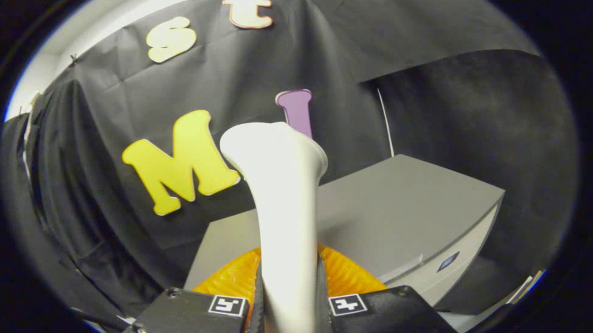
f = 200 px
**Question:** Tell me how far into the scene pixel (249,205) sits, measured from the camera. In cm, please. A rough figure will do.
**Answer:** Roughly 69 cm from the viewpoint.

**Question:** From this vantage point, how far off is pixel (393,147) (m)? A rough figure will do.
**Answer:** 0.69 m or so.

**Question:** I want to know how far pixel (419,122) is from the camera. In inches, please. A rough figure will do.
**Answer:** That's 20 in.

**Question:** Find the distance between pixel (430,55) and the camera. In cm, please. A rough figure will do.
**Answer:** It's roughly 31 cm from the lens.

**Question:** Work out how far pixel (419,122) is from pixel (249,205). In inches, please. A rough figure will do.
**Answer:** About 27 in, straight-line.

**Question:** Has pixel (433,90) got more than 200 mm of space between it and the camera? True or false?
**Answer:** true

